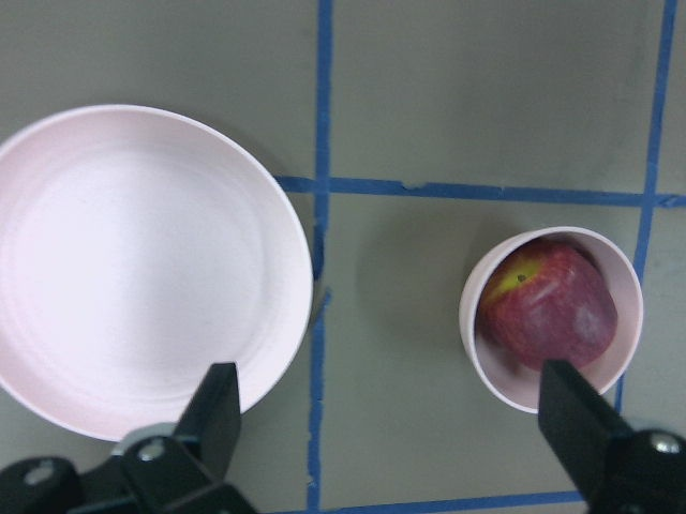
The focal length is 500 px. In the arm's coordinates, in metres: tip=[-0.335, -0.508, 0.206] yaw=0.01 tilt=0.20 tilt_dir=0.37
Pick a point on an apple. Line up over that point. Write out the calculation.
Apple: at (547, 305)
Where the gripper would land: (325, 278)
Offset right in the image ≈ 0.132 m
Offset up in the image ≈ -0.014 m
Image right, in the arm's axes = (cos(yaw), sin(yaw)) = (cos(0.01), sin(0.01)) = (1.000, 0.010)
Image up, in the arm's axes = (-sin(yaw), cos(yaw)) = (-0.010, 1.000)
Move = offset right × image right + offset up × image up = 0.132 × (1.000, 0.010) + (-0.014) × (-0.010, 1.000) = (0.132, -0.013) m
Target = tip + move = (-0.335, -0.508) + (0.132, -0.013) = (-0.203, -0.521) m
Distance to move = √(0.132² + (-0.013)²) = 0.133 m
Lined up before moving (within 0.02 m)? 0.133 ≥ 0.02, so no
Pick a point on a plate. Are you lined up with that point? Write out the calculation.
Plate: at (155, 265)
Where the gripper would land: (325, 278)
Offset right in the image ≈ -0.105 m
Offset up in the image ≈ 0.014 m
Image right, in the arm's axes = (cos(yaw), sin(yaw)) = (cos(0.01), sin(0.01)) = (1.000, 0.010)
Image up, in the arm's axes = (-sin(yaw), cos(yaw)) = (-0.010, 1.000)
Move = offset right × image right + offset up × image up = -0.105 × (1.000, 0.010) + 0.014 × (-0.010, 1.000) = (-0.105, 0.013) m
Target = tip + move = (-0.335, -0.508) + (-0.105, 0.013) = (-0.440, -0.495) m
Distance to move = √((-0.105)² + 0.013²) = 0.106 m
Lined up (within 0.02 m)? 0.106 ≥ 0.02, so no
